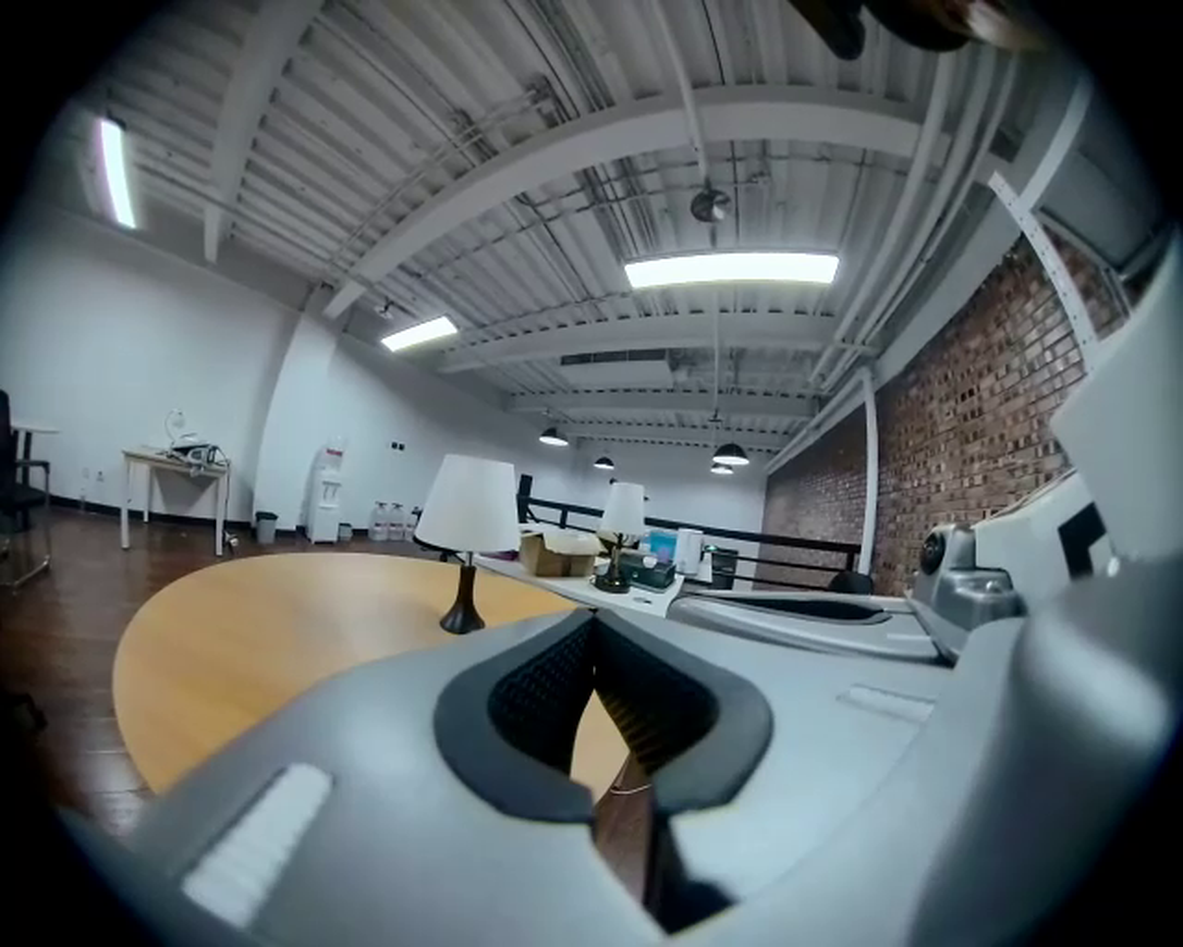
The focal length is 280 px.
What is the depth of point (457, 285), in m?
2.45
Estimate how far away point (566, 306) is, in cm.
267.2
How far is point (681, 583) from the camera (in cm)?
112.2
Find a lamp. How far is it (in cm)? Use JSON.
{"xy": [470, 511], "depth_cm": 47.9}
